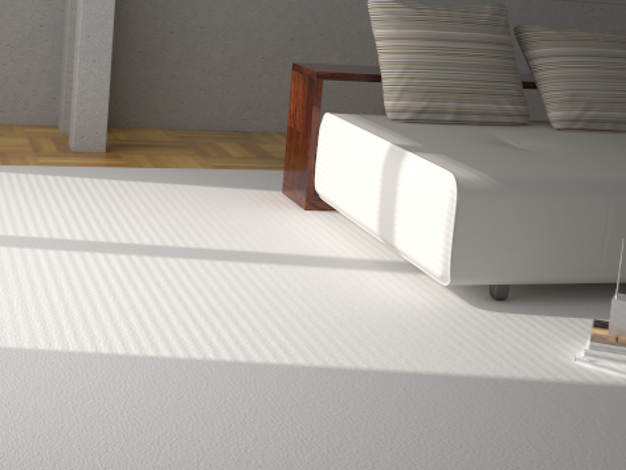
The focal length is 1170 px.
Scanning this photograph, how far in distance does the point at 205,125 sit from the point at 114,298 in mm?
3987

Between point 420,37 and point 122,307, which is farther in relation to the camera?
point 420,37

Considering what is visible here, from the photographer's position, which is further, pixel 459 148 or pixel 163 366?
pixel 459 148

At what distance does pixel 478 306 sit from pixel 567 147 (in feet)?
3.71

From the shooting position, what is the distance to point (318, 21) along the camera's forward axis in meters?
8.28

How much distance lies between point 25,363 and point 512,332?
1757mm

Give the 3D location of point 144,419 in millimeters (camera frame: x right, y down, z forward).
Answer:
(-468, 505, 3346)

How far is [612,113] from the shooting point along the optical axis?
596 cm

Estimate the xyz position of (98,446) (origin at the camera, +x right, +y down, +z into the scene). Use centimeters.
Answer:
(-56, 55, 315)

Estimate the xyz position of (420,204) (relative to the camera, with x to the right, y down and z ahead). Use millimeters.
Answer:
(430, -125, 4729)

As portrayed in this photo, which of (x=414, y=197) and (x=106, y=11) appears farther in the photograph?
(x=106, y=11)

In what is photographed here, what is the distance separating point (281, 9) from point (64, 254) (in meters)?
3.79

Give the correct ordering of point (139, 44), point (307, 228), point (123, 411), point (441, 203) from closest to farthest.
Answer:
point (123, 411), point (441, 203), point (307, 228), point (139, 44)

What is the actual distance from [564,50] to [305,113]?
4.60 ft

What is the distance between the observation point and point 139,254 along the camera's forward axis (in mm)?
4958

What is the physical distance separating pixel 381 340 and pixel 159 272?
1.05 m

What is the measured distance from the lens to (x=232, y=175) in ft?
22.1

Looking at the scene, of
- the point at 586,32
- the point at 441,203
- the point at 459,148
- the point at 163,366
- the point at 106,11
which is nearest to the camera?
the point at 163,366

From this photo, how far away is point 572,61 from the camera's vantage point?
19.8 feet

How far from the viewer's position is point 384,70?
19.0 feet

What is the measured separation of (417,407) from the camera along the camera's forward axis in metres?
3.60

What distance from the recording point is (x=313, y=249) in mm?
5281

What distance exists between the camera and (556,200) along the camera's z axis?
182 inches
